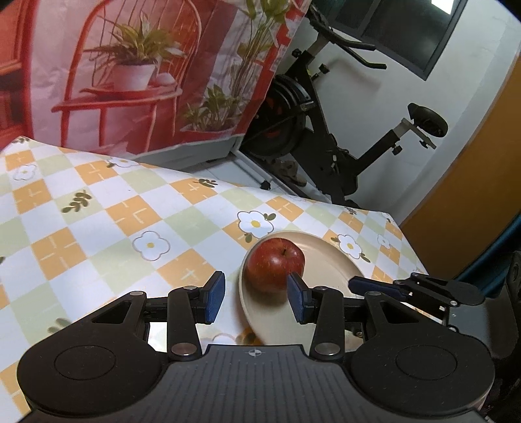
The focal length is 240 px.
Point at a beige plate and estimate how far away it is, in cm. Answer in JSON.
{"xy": [270, 316], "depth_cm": 25.0}
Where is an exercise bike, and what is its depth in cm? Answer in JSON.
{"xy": [277, 132], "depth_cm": 126.4}
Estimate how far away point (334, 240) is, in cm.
40.4
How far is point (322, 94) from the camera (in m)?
1.294
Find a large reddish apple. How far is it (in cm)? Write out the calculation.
Location: (275, 257)
Edge pixels: (251, 285), (296, 245)
Size in pixels = sqrt((296 - 251)^2 + (285 - 245)^2) = 60 px
Physical size ≈ 6.4 cm
Distance = focal length * physical size / size in pixels = 240 * 6.4 / 60 = 25.6 cm
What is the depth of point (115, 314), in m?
0.080
